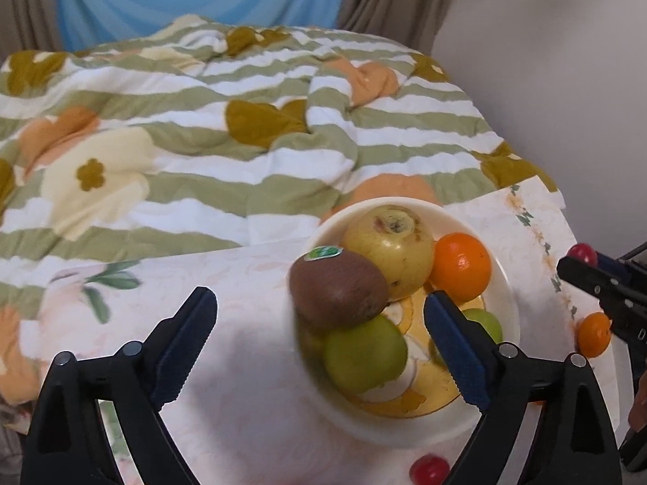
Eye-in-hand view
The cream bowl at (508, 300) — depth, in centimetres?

20.3 cm.

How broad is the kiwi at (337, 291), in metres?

0.051 m.

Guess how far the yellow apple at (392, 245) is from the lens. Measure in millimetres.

174 mm.

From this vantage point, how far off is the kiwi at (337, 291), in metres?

0.134 m.

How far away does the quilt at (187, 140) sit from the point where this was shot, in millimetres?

492 mm.

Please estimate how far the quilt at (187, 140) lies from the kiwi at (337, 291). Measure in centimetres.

48.4 cm.

